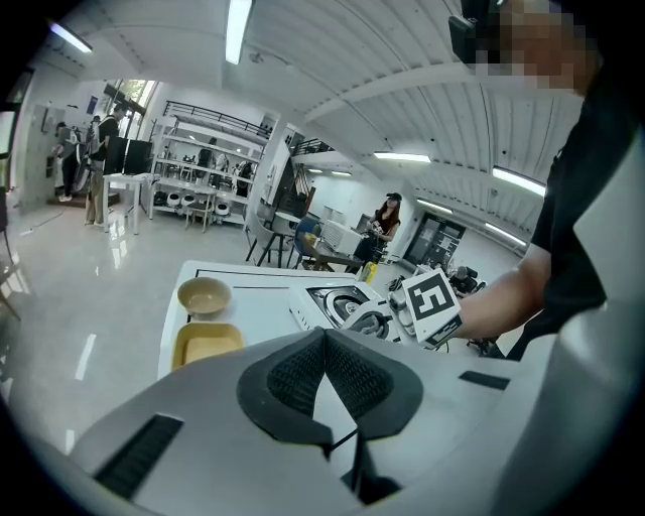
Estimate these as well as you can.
- Length of the straight line joining the spot at (269, 180) and the stove at (341, 301), in m? Return JSON.
- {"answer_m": 6.53}
- The spot at (247, 254) is how far from the camera, in m? Return JSON.
- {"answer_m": 2.24}
